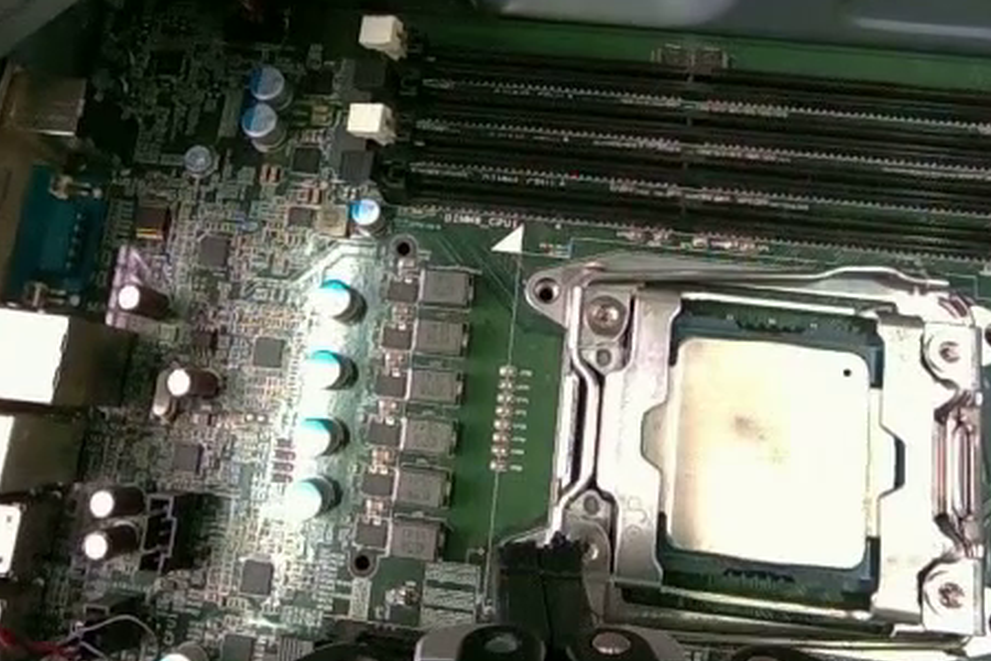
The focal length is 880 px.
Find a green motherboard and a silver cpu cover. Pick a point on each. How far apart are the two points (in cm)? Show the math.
Green motherboard: pixel (241, 239), depth ~ 19.7 cm
Silver cpu cover: pixel (765, 448), depth ~ 17.2 cm
Gap across the image ~ 11.7 cm
Depth gap = 19.7 - 17.2 = 2.5 cm
Straight-line distance = sqrt(gap across the image**2 + depth gap**2) = sqrt(11.7**2 + 2.5**2) = 12.0 cm
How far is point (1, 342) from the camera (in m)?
0.165
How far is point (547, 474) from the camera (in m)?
0.180
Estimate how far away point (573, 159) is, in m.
0.194
